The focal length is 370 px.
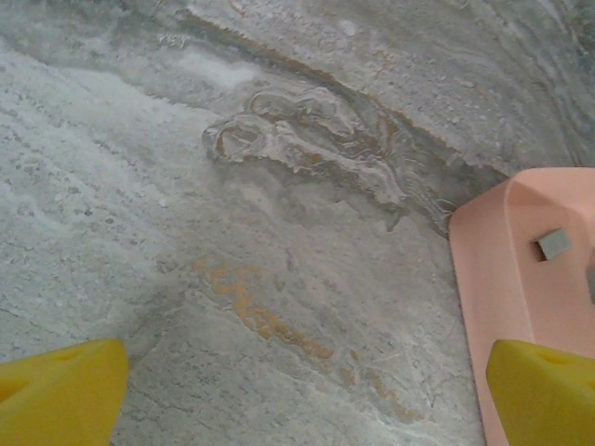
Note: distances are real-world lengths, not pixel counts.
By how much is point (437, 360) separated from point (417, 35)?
18.7 cm

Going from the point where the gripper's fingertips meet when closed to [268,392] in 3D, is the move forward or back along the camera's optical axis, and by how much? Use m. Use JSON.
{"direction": "forward", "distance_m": 0.055}

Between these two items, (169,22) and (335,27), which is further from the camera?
(335,27)

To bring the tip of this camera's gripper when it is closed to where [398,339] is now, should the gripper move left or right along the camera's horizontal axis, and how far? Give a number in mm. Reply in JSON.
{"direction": "right", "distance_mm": 44}

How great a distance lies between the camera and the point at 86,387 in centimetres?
7.8

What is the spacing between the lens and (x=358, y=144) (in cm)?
18.9

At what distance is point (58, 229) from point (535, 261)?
23.9cm

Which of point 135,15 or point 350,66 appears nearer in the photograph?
point 135,15

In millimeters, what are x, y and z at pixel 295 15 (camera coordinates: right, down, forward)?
(-4, -111, 193)

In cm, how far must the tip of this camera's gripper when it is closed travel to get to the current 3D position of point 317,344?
6.9

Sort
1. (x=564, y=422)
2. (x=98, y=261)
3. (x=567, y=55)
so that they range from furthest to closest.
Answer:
(x=567, y=55), (x=98, y=261), (x=564, y=422)

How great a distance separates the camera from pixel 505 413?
86mm

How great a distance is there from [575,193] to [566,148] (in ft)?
0.160

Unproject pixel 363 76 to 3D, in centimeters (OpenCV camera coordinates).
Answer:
(3.3, -8.1, 20.0)

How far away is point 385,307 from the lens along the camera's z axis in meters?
0.174

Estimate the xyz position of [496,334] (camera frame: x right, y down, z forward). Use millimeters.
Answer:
(88, 50, 163)

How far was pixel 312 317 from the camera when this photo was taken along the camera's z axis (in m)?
0.161

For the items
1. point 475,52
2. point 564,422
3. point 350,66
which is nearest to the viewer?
point 564,422

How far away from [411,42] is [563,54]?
14.0 centimetres

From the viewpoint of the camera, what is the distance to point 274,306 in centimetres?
15.6

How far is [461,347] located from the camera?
0.601ft

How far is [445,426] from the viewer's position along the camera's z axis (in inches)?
6.75

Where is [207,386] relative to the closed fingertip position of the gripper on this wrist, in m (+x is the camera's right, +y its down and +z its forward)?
(-0.038, 0.028, 0.048)

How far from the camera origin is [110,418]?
87 millimetres

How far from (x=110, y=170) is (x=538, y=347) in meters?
0.154

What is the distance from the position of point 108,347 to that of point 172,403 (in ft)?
0.206

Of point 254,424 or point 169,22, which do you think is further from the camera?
point 169,22
